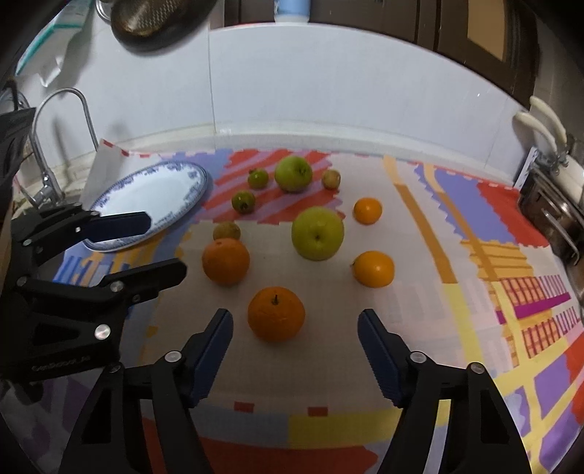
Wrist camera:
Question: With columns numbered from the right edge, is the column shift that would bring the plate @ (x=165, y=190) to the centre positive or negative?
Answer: negative

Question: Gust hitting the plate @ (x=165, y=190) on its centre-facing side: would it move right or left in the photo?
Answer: left

